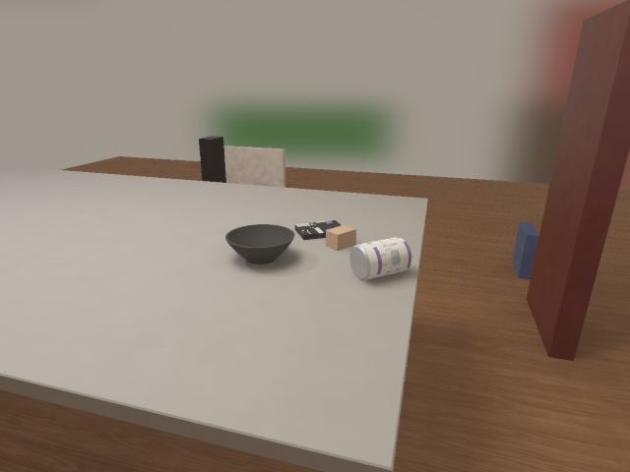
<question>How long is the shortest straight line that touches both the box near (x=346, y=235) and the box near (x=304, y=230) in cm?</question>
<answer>3 centimeters</answer>
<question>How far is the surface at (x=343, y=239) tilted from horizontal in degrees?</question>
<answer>89 degrees</answer>
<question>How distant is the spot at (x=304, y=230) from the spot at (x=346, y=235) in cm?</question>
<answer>13 centimeters</answer>
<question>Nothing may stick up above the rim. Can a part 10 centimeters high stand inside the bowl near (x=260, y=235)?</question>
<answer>No</answer>
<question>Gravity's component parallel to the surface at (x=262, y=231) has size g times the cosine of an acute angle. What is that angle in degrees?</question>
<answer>33 degrees</answer>
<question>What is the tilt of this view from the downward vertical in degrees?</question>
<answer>70 degrees</answer>
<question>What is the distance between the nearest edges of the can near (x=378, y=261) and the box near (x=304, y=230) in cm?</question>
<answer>20 centimeters</answer>
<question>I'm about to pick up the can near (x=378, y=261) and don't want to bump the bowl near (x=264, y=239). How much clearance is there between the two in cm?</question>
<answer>13 centimeters</answer>
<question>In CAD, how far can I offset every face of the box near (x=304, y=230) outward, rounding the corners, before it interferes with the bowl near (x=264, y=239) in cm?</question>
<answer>9 centimeters</answer>
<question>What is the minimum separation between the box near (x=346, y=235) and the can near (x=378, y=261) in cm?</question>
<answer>12 centimeters</answer>
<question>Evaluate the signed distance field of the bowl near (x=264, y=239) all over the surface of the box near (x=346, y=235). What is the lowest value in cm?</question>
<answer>9 centimeters</answer>
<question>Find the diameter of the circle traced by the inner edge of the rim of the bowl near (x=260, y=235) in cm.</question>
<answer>15 centimeters</answer>
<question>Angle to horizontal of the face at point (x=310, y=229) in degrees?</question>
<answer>1 degree</answer>
